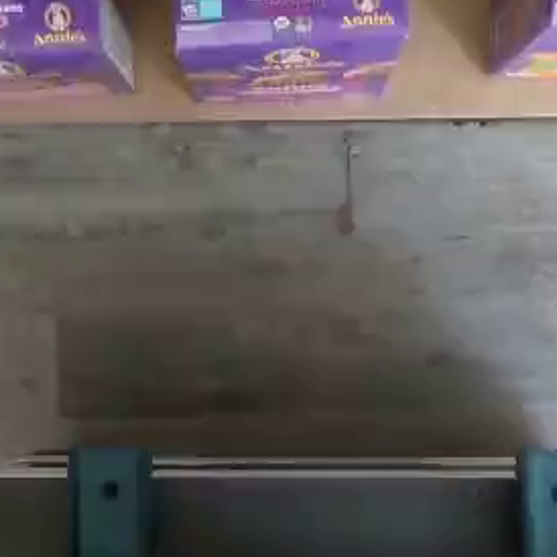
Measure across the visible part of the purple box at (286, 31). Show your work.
True span ≈ 13.9 cm
Opposite edges: (172, 36), (408, 26)
Span in the image = √((408 - 172)² + (36 - 26)²) = 236 px
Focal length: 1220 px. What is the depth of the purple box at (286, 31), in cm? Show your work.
Distance from the camera = focal length · true span / span in the image = 1220 · 13.9 / 236 = 71.9 cm
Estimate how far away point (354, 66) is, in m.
0.79
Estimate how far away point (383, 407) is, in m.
0.99
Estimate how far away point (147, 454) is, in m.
0.64
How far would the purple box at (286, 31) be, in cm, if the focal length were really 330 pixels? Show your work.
Distance from the camera = focal length · true span / span in the image = 330 · 13.9 / 236 = 19.4 cm
